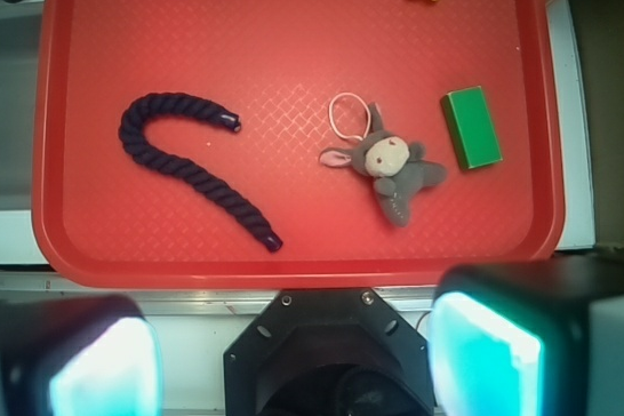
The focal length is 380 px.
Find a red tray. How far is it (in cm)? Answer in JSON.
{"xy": [295, 10], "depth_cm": 30.2}
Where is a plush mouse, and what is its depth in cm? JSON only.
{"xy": [396, 168], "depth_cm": 26.1}
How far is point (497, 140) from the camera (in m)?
0.29
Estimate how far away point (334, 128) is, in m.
0.29
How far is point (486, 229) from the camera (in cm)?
29.3
